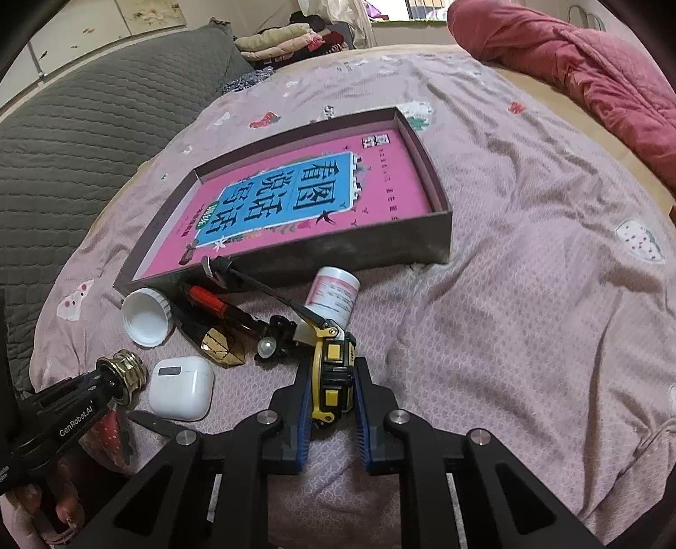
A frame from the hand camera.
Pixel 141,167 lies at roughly 63.8 cm from the camera.
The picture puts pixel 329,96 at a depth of 47.3 cm.
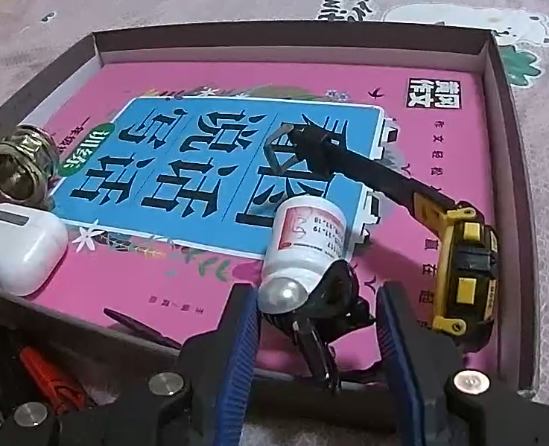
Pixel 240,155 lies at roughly 23.1 cm from the camera.
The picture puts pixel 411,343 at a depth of 9.0 cm.
